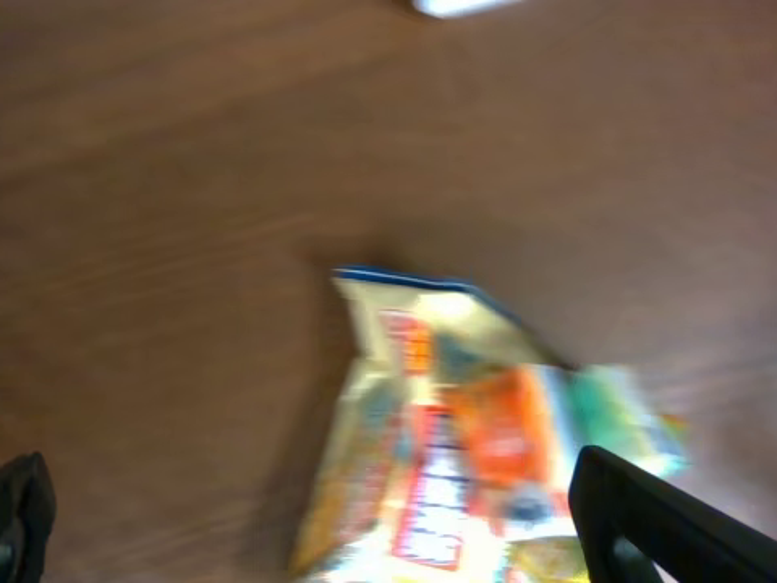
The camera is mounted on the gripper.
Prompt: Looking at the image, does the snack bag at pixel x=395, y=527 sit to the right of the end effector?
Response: yes

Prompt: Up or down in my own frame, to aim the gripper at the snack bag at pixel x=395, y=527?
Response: down

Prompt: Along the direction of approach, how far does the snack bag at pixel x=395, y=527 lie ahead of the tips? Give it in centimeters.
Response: 12.2cm

